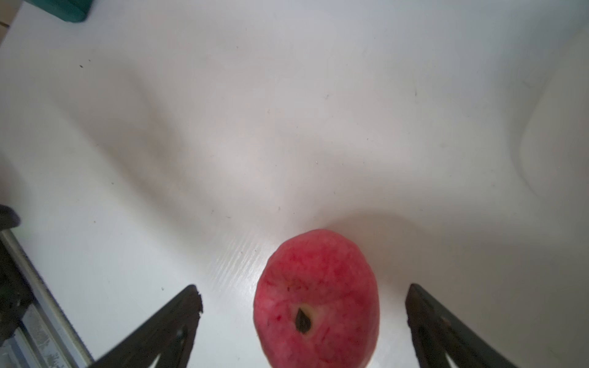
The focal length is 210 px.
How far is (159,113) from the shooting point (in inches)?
8.38

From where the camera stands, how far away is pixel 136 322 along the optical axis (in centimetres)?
19.2

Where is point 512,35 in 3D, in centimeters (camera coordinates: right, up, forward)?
(14.6, 9.3, 14.1)

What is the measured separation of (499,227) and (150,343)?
0.19 meters

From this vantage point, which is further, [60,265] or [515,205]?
[60,265]

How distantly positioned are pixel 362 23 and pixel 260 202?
161 mm

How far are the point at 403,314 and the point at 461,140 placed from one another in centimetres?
11.6

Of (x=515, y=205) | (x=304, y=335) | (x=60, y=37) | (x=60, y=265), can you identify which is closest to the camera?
(x=304, y=335)

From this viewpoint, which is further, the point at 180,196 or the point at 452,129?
the point at 180,196

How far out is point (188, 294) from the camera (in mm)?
89

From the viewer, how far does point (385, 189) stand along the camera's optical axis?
0.15m

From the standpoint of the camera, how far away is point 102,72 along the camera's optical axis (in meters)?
0.25

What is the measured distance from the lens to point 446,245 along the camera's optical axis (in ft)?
0.45

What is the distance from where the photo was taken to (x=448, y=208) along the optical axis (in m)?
0.14

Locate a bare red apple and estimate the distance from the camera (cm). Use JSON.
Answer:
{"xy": [317, 303], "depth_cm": 9.4}

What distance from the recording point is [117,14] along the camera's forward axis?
0.25m

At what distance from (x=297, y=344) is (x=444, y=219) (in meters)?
0.12

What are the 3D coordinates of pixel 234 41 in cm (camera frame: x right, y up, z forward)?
(-6.2, 12.6, 20.0)
